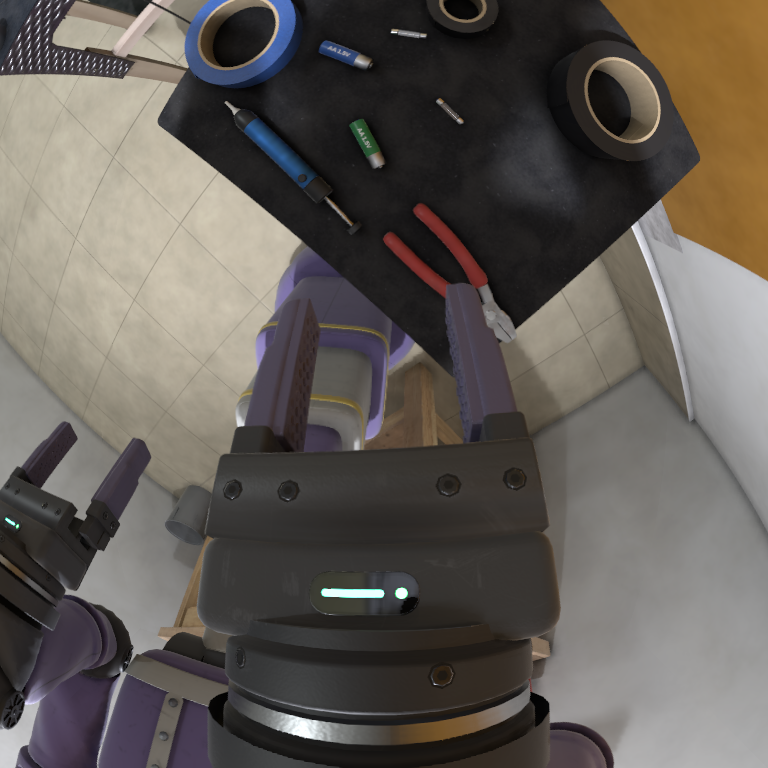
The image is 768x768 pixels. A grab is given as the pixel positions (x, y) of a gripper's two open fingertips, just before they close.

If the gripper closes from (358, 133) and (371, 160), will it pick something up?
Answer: No

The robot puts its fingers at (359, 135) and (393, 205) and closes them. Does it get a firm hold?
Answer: No

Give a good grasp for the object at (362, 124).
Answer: [[351, 153], [387, 136]]

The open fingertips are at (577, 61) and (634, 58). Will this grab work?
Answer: No

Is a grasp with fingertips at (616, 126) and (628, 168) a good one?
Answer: Yes

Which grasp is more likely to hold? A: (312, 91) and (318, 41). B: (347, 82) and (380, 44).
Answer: B

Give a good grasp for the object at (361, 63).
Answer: [[338, 72], [356, 42]]

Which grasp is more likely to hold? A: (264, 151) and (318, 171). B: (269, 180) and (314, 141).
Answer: B

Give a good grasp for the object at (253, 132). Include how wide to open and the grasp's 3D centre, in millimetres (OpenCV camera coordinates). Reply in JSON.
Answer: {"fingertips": [[262, 161], [291, 131]], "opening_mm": 41, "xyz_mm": [-101, -224, 280]}

